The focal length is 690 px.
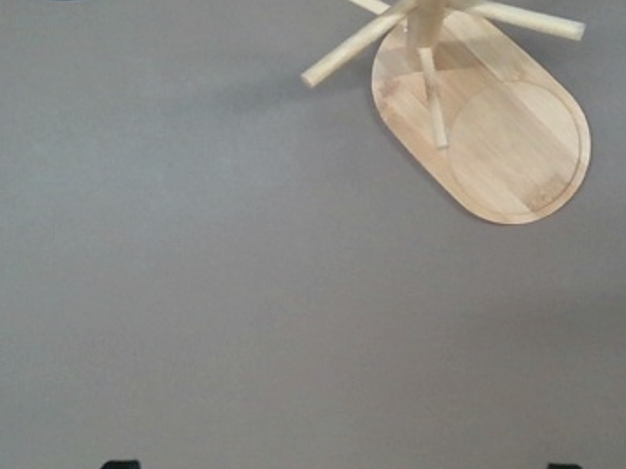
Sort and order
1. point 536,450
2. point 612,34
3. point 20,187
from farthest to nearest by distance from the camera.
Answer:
1. point 20,187
2. point 536,450
3. point 612,34

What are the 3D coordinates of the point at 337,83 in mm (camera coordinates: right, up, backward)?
(24, 137, -626)

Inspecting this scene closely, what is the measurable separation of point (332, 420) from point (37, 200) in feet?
1.136

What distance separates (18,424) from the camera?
690 mm

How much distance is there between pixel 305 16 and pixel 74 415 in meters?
0.437

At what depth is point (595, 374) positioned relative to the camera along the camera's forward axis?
617 millimetres

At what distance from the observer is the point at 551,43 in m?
0.598

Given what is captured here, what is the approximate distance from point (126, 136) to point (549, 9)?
1.323 ft

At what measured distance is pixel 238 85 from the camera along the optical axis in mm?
637

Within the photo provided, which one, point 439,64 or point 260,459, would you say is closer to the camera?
point 439,64

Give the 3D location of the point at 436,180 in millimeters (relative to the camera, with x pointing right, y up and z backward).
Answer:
(114, 49, -621)

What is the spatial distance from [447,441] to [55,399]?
1.243ft

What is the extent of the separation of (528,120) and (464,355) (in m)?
0.224

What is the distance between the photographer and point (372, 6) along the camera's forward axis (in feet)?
1.573

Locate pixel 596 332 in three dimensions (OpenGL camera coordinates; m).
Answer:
(0.266, -0.092, -0.614)

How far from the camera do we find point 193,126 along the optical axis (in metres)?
0.646

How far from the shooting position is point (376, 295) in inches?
25.08

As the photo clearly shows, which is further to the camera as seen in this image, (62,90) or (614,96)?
(62,90)

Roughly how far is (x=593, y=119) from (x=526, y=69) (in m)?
0.077

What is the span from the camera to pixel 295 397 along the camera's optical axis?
655 mm

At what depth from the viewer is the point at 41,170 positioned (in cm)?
66.7

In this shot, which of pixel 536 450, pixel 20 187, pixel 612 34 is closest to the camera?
pixel 612 34
